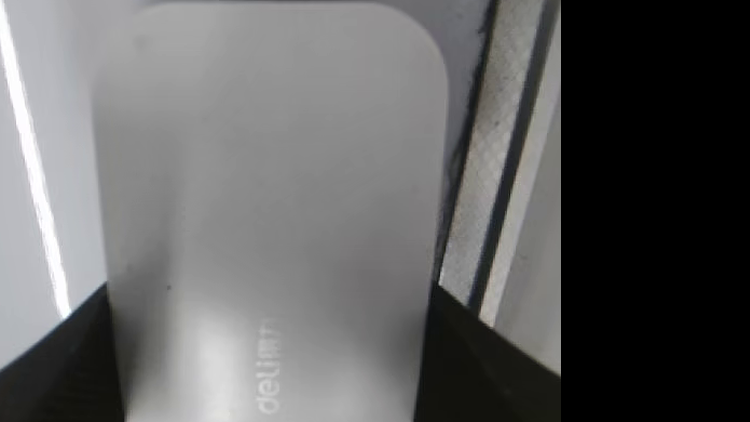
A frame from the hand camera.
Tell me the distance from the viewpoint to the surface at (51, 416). 2.9 inches
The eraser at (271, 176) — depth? 3.7 inches
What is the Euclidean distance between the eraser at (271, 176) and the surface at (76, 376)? 1.8 inches
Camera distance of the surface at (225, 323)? 4.0 inches
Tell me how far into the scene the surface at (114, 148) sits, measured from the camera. 3.7 inches
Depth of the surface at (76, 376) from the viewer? 3.3 inches
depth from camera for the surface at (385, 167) 3.7 inches
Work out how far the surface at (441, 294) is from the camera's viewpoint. 4.2 inches
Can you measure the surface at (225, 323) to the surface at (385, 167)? 1.7 inches
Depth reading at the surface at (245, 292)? 3.9 inches
